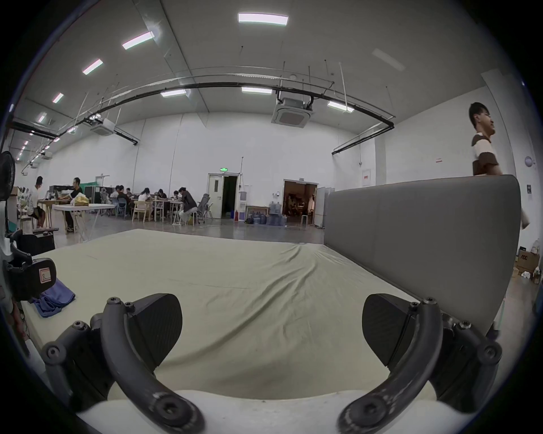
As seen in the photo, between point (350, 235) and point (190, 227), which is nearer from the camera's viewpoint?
point (350, 235)

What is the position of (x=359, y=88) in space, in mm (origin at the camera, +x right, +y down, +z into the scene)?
(3096, -4515, 3873)

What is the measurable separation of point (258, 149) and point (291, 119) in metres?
3.247

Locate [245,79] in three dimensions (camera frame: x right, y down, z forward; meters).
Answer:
(-0.880, -4.762, 4.167)

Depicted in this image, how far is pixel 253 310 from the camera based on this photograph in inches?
18.13

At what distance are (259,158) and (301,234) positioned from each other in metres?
4.049

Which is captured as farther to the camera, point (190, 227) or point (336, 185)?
point (336, 185)

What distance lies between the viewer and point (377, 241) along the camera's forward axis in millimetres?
749

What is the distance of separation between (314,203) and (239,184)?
3599 millimetres

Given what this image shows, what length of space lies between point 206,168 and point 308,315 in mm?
7426

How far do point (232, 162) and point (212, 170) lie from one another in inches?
40.13

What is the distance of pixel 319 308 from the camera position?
1.575 ft

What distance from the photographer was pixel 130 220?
4119 millimetres

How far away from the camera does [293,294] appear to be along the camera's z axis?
574mm

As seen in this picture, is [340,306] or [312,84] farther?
[312,84]

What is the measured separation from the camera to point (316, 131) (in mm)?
7140

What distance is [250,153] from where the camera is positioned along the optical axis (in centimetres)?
691.8

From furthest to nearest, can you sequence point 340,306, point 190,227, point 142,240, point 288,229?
point 288,229, point 190,227, point 142,240, point 340,306

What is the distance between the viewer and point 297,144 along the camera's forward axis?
23.346 ft

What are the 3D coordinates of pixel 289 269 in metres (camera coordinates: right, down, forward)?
(0.098, 0.282, 0.825)

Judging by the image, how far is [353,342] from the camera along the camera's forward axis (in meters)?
0.304

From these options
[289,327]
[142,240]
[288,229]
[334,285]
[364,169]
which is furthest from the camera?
[364,169]

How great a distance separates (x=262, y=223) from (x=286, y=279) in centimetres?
589.6
